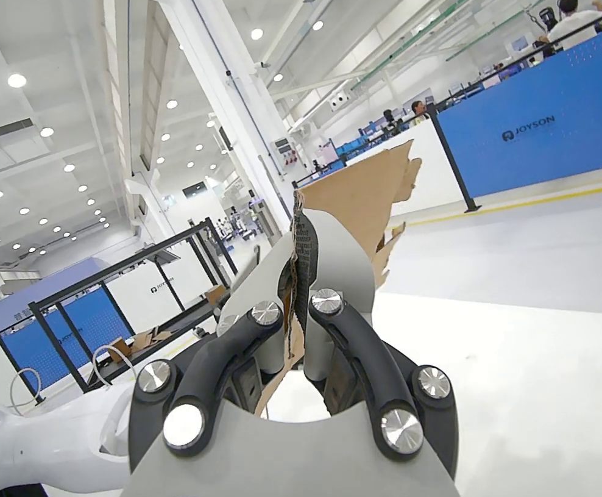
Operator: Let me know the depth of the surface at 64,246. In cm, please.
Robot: Looks like 541 cm.
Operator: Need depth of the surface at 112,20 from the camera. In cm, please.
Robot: The surface at 112,20 sits about 253 cm away.
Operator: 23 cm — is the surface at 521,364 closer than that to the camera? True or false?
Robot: false
